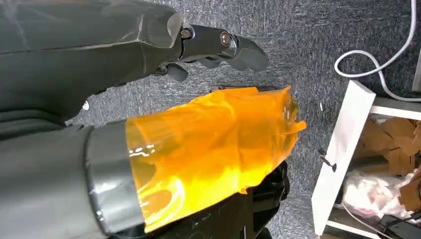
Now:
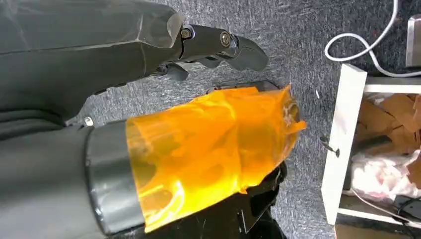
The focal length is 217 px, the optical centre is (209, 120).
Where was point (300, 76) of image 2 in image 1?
[306, 87]
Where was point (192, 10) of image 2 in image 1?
[205, 5]
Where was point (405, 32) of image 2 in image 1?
[416, 57]
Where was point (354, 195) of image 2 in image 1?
[344, 209]
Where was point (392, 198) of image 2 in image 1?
[380, 217]
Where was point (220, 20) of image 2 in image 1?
[232, 19]
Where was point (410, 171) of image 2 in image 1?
[402, 193]
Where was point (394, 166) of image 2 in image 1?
[387, 186]
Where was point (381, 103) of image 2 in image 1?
[382, 123]
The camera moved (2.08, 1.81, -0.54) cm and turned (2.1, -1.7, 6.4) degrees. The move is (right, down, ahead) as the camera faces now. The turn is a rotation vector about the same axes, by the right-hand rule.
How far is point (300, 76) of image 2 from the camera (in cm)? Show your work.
Match in image 1: (306, 87)
Lens distortion: small
Without the rotation = (306, 87) rotated by (-2.1, 1.7, -6.4) degrees = (309, 84)
Shift in x = 309 - 300 = 9 px, too small to triangulate
Depth ≈ 52.3 cm
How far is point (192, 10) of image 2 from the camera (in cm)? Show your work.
Match in image 1: (205, 5)
Lens distortion: small
Without the rotation = (205, 5) rotated by (-2.1, 1.7, -6.4) degrees = (199, 16)
Shift in x = 199 - 192 = 7 px, too small to triangulate
Depth ≈ 56.5 cm
